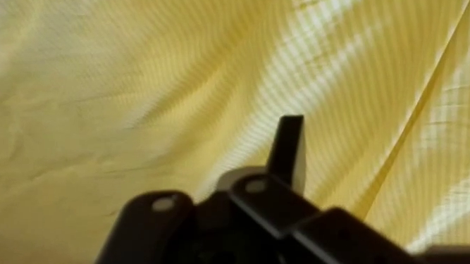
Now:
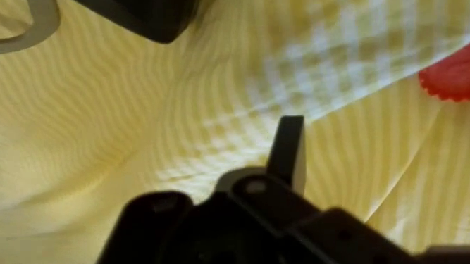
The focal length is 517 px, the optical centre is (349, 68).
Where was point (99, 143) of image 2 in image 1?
[230, 19]
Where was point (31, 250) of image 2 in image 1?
[136, 187]
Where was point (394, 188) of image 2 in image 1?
[466, 10]
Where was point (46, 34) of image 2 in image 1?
out of view
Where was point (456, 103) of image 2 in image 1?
out of view
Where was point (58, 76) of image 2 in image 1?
out of view
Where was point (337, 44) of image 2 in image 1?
out of view
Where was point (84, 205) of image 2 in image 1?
[201, 104]
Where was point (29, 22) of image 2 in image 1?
out of view
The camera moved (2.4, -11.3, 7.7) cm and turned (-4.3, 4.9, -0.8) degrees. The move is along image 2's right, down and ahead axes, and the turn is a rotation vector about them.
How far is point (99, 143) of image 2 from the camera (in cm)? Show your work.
In image 1: (230, 19)
Lens distortion: small
Without the rotation = (230, 19) rotated by (4.3, -4.9, 0.8) degrees = (182, -24)
Disparity in y = -24 - 143 = -167 px
Pixels from centre = -24 - 68 = -92 px
Depth = (focal length * move down - pixels from centre * move ahead) / disparity = (517 * (-11.3) - (-92) * 7.7) / (-167) = (-5842.1 - (-708.4)) / (-167) = -5133.7 / (-167) = 30.7 cm
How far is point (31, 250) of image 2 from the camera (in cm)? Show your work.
In image 1: (136, 187)
Lens distortion: small
Without the rotation = (136, 187) rotated by (4.3, -4.9, 0.8) degrees = (84, 147)
Disparity in y = 147 - 250 = -103 px
Pixels from centre = 147 - 68 = 79 px
Depth = (focal length * move down - pixels from centre * move ahead) / disparity = (517 * (-11.3) - 79 * 7.7) / (-103) = (-5842.1 - 608.3) / (-103) = -6450.4 / (-103) = 62.6 cm
